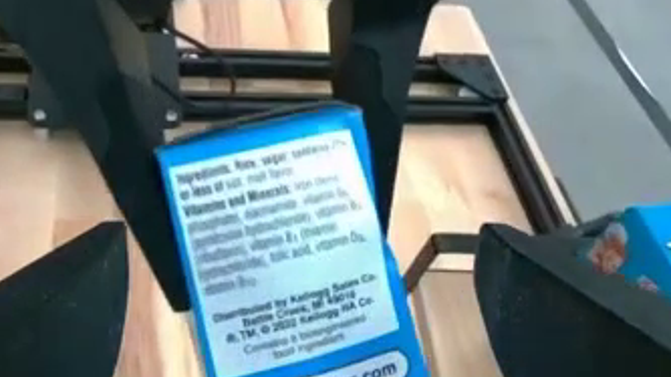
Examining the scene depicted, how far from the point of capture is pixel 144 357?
0.438 m

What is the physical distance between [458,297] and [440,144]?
0.294m

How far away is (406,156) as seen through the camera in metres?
0.612

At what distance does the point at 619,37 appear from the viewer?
238.1 centimetres

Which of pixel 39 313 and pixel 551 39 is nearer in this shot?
pixel 39 313

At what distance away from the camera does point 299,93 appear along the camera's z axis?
603 mm

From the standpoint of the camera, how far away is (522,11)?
2.330m

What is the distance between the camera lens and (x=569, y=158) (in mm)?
1944

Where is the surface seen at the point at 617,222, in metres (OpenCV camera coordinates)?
(0.106, 0.012, 0.265)

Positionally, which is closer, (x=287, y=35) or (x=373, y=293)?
(x=373, y=293)

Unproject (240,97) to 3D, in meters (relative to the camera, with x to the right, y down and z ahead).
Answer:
(-0.087, -0.082, 0.579)

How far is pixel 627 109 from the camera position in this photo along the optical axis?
7.038 feet

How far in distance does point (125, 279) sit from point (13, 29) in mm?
61

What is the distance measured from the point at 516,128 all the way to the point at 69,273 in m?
0.602

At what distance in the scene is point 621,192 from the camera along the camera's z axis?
191.6 centimetres

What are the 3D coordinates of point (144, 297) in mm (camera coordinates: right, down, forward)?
(-139, 79, 462)

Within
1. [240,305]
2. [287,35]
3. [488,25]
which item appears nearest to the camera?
[240,305]

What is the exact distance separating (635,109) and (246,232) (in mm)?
2251

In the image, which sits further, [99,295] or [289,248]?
[289,248]

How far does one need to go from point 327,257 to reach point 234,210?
0.067ft

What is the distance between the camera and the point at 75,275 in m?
0.079

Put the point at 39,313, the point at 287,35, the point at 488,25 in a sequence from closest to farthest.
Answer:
the point at 39,313
the point at 287,35
the point at 488,25

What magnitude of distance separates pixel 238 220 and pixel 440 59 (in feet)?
1.856
